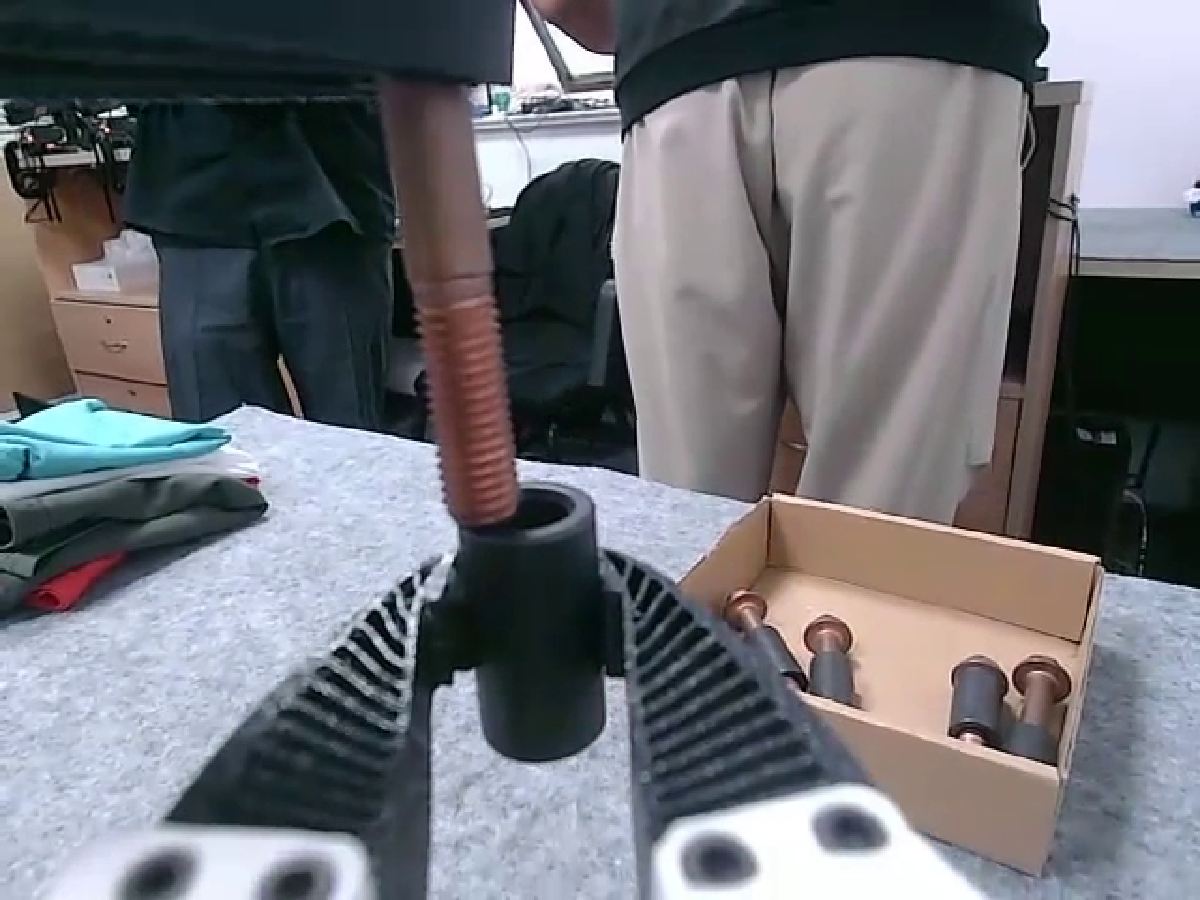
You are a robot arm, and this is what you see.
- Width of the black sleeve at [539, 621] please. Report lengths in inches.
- 0.9 in
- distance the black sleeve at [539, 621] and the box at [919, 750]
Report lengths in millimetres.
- 202 mm
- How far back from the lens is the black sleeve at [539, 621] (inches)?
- 4.8 in
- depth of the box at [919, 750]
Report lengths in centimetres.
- 27.2 cm
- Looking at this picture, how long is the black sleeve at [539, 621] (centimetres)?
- 4.2 cm
